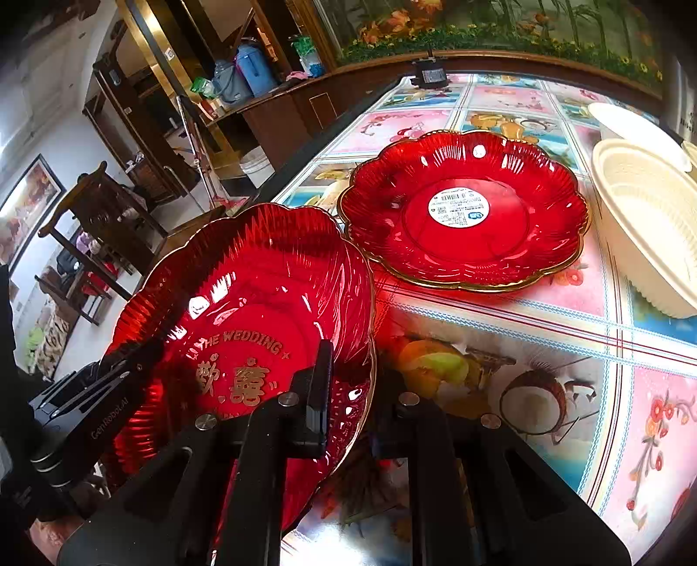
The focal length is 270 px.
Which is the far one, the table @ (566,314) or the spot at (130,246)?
spot at (130,246)

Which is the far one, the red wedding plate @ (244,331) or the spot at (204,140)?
spot at (204,140)

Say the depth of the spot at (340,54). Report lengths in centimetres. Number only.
97.2

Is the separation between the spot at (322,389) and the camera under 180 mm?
yes

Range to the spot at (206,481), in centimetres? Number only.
4.6

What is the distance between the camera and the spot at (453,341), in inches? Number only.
4.6

